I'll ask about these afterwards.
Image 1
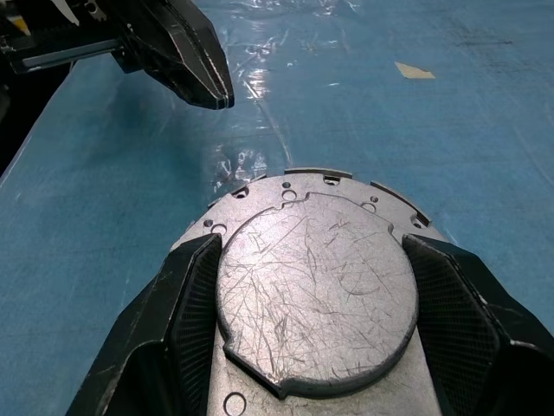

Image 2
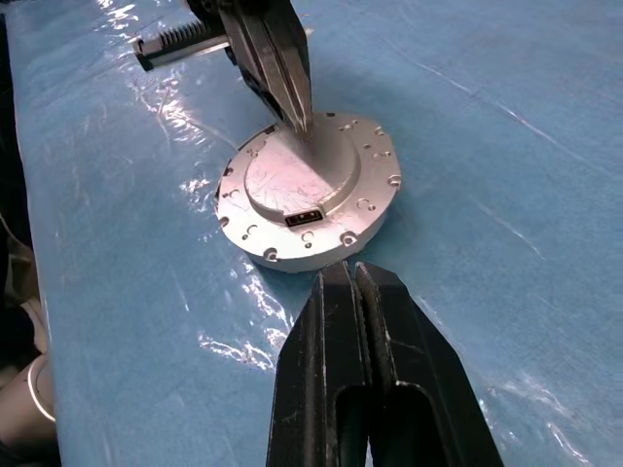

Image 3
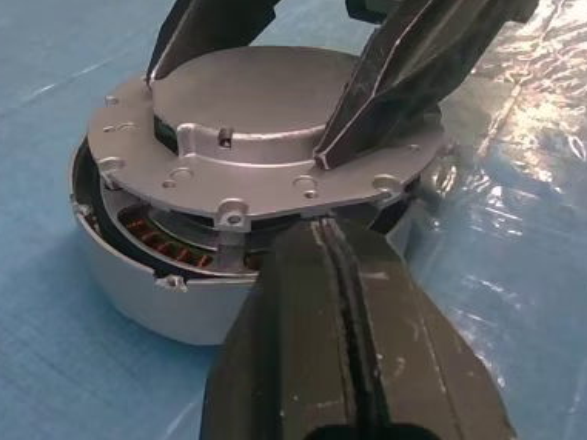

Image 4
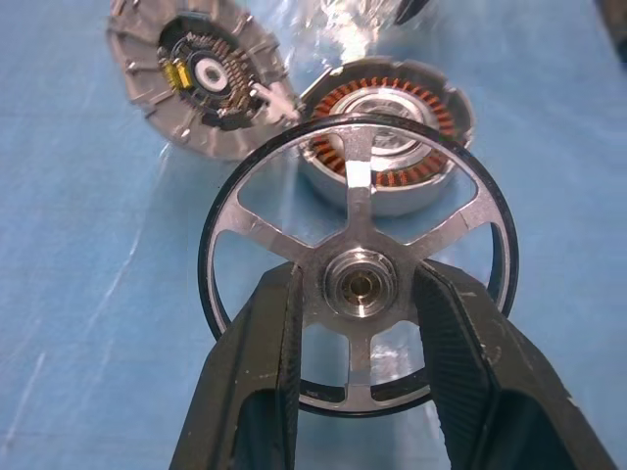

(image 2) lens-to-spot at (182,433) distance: 17 cm
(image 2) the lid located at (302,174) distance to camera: 19 cm
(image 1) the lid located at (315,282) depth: 9 cm
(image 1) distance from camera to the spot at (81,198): 18 cm
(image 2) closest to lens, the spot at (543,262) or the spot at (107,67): the spot at (543,262)
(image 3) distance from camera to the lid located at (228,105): 15 cm
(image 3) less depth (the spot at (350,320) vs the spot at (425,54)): the spot at (350,320)
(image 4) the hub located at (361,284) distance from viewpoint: 9 cm
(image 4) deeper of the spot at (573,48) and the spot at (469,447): the spot at (573,48)
